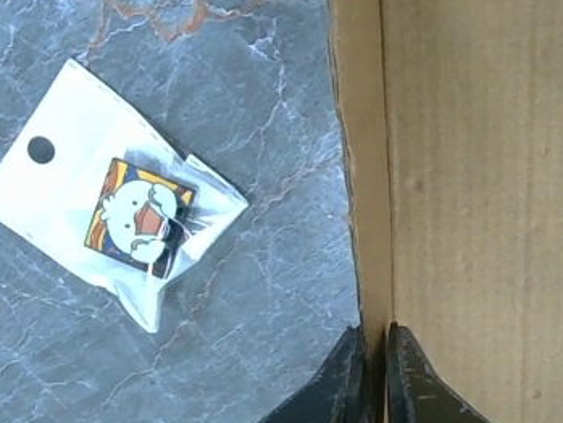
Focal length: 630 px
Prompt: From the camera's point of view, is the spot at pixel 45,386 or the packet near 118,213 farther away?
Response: The spot at pixel 45,386

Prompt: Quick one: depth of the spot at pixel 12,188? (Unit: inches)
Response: 7.8 in

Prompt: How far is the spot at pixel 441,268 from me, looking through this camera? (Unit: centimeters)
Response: 16.4 cm

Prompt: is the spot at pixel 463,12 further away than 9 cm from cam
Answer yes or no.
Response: Yes

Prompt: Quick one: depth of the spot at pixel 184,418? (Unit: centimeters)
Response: 21.0 cm

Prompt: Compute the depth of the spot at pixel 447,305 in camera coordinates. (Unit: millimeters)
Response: 166 mm

